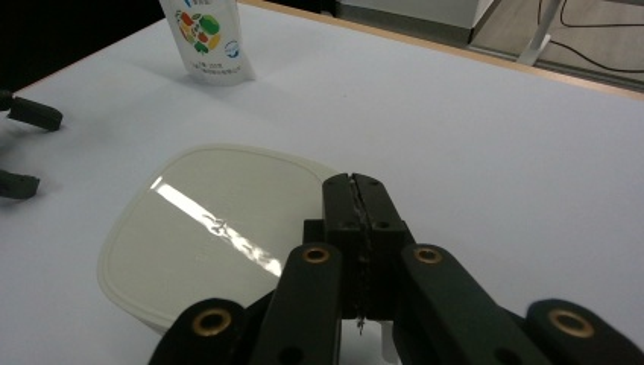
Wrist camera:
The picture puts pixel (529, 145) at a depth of twenty-nine centimetres.
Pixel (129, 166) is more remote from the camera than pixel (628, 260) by nine centimetres.
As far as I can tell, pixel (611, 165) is twenty-seven centimetres from the camera.
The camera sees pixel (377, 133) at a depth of thirty-one centimetres.
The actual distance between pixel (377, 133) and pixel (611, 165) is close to nineteen centimetres.
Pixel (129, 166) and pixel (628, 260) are forty centimetres apart.
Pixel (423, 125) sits thirty-one centimetres from the camera.
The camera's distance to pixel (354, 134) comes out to thirty-one centimetres.
